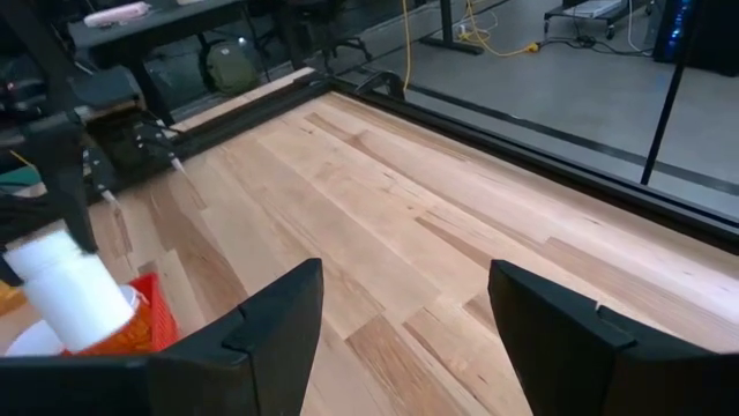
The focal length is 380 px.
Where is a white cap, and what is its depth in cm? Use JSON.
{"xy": [71, 288], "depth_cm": 22.2}
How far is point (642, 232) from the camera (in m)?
0.327
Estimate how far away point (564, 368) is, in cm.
7.1
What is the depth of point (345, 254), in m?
0.381
